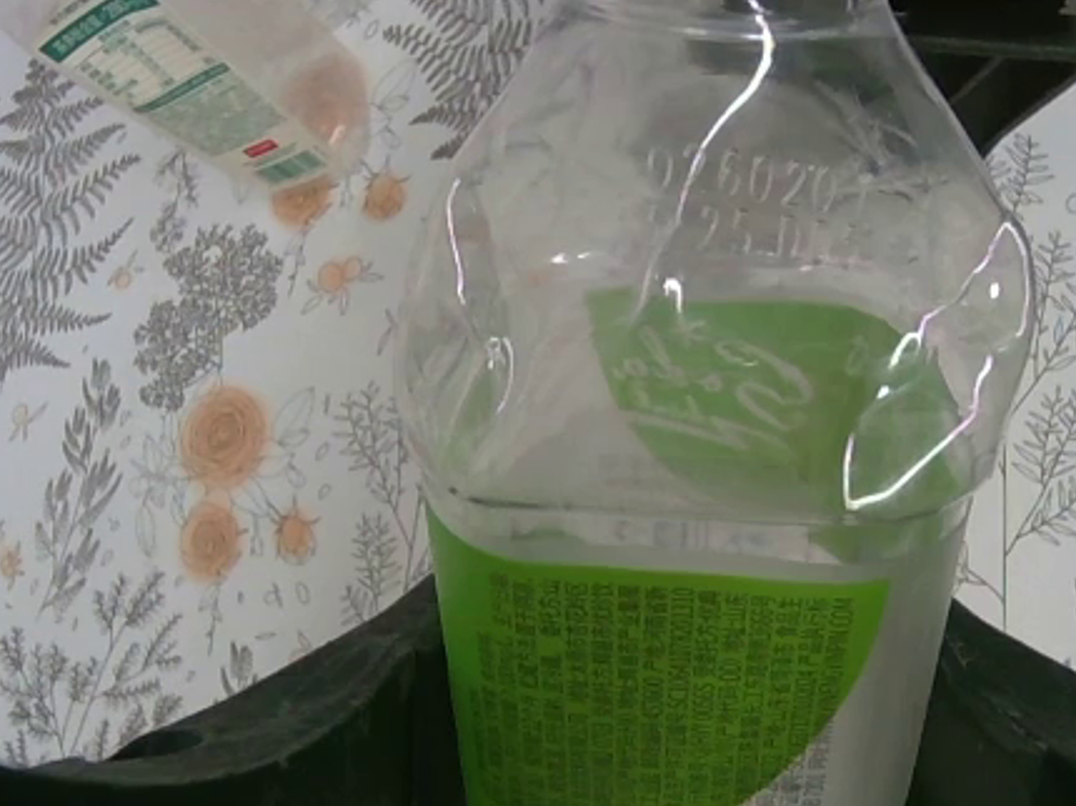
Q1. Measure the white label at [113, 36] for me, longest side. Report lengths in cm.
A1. About 11.0 cm, I think.

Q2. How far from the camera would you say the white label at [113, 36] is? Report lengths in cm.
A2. Maybe 30.1 cm.

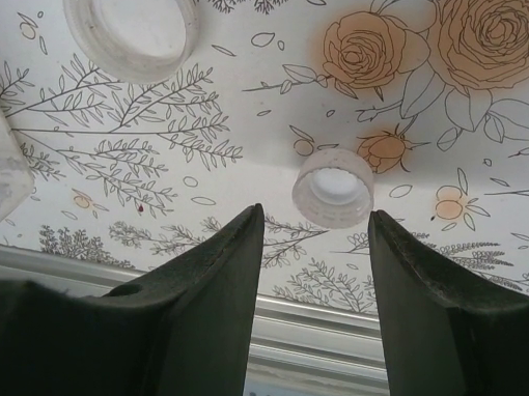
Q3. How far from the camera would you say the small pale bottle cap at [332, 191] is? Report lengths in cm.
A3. Maybe 15.5 cm.

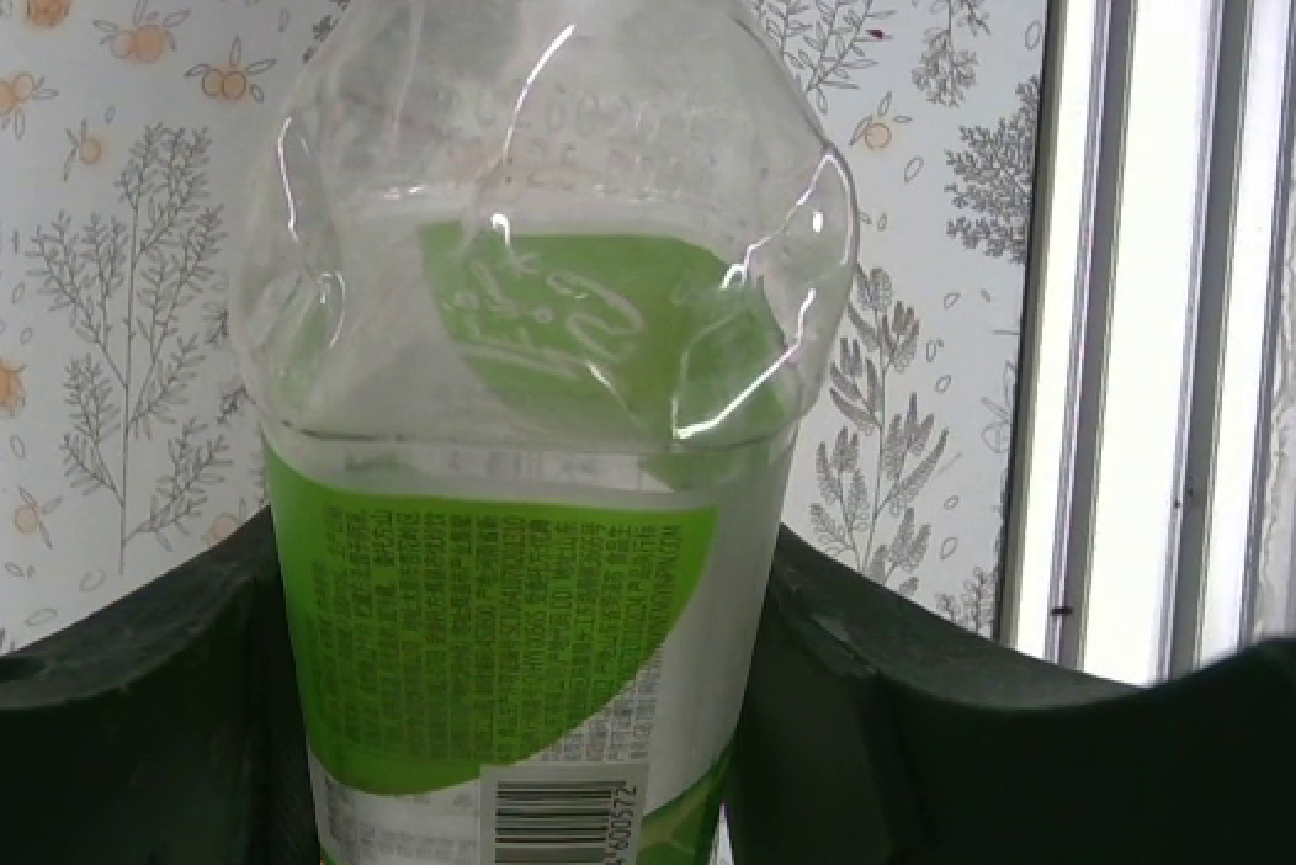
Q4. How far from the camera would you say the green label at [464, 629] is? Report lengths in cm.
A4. Maybe 8.6 cm.

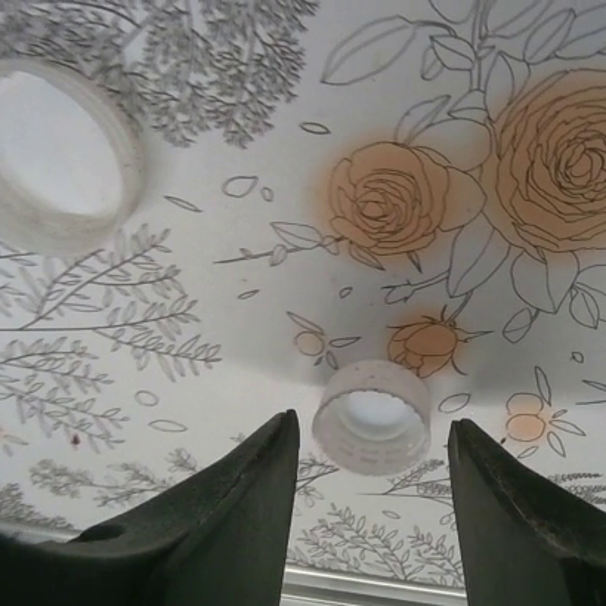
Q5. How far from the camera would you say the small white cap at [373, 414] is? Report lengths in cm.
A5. Maybe 15.2 cm.

